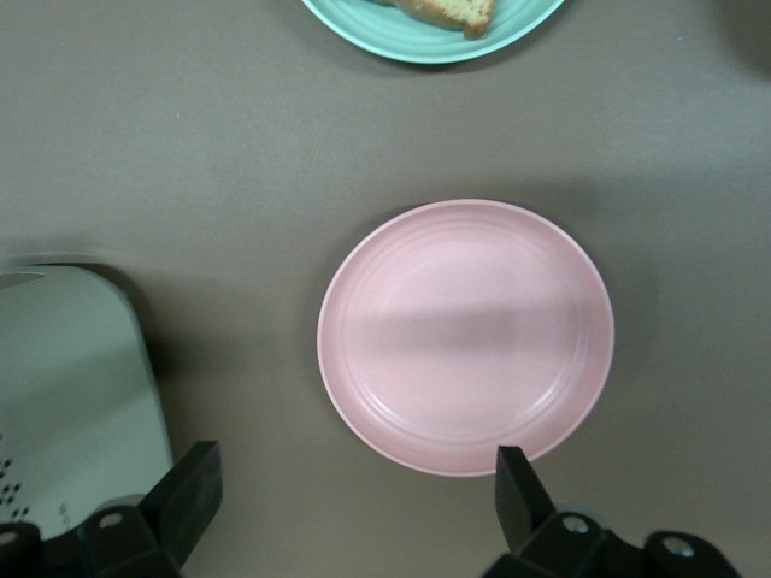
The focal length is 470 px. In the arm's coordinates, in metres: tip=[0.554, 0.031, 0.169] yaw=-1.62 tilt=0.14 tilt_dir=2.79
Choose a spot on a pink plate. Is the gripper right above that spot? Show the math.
Pink plate: at (466, 318)
Going straight down, the gripper lands at: (385, 327)
Gap right in the image ≈ 0.058 m
Gap up in the image ≈ 0.006 m
Image right, in the arm's axes = (cos(yaw), sin(yaw)) = (cos(-1.62), sin(-1.62)) = (-0.049, -0.999)
Image up, in the arm's axes = (-sin(yaw), cos(yaw)) = (0.999, -0.049)
Move = gap right * image right + gap up * image up = 0.058 * (-0.049, -0.999) + 0.006 * (0.999, -0.049) = (0.003, -0.058) m
New position = tip + move = (0.554, 0.031) + (0.003, -0.058) = (0.557, -0.027) m
Length of the move = sqrt(0.003^2 + (-0.058)^2) = 0.058 m
Lined up (within 0.02 m)? 0.058 >= 0.02, so no
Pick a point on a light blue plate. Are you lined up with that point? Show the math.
Light blue plate: at (378, 29)
Going straight down, the gripper lands at: (385, 327)
Gap right in the image ≈ 0.001 m
Gap up in the image ≈ 0.191 m
Image right, in the arm's axes = (cos(yaw), sin(yaw)) = (cos(-1.62), sin(-1.62)) = (-0.049, -0.999)
Image up, in the arm's axes = (-sin(yaw), cos(yaw)) = (0.999, -0.049)
Move = gap right * image right + gap up * image up = 0.001 * (-0.049, -0.999) + 0.191 * (0.999, -0.049) = (0.191, -0.010) m
New position = tip + move = (0.554, 0.031) + (0.191, -0.010) = (0.745, 0.021) m
Length of the move = sqrt(0.191^2 + (-0.010)^2) = 0.191 m
Lined up (within 0.02 m)? 0.191 >= 0.02, so no
